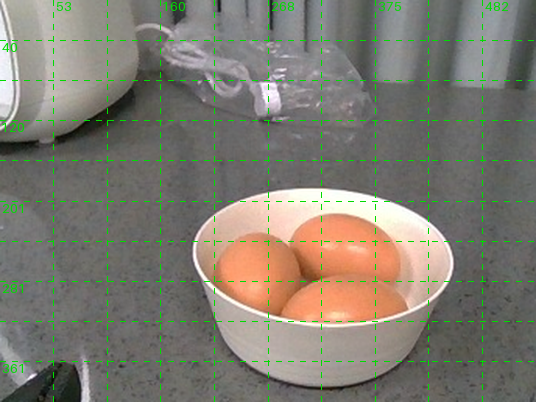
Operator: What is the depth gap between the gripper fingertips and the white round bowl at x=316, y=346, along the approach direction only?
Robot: 11.9 centimeters
